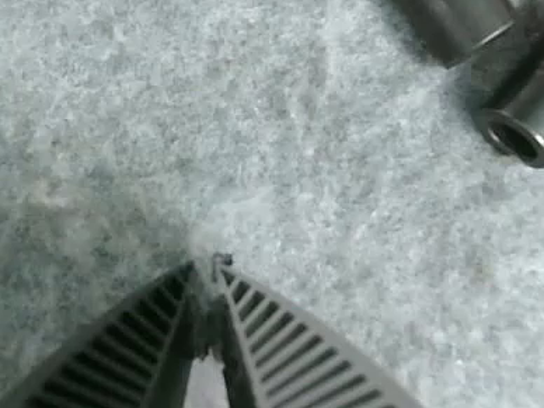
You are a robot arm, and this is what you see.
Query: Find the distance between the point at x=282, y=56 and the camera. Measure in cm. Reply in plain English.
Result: The estimated depth of the point at x=282, y=56 from the camera is 15.0 centimetres.
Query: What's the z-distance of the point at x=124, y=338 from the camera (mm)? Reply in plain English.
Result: The depth of the point at x=124, y=338 is 105 millimetres.
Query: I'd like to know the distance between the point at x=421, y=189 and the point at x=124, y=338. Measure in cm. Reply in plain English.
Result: The real-world distance between the point at x=421, y=189 and the point at x=124, y=338 is approximately 7.9 centimetres.
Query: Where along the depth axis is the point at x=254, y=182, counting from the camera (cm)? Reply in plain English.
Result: The depth of the point at x=254, y=182 is 14.8 centimetres.
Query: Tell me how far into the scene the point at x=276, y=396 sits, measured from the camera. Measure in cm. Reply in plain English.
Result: Looking through the camera, the point at x=276, y=396 is about 9.4 centimetres away.
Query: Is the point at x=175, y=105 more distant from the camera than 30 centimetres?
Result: no
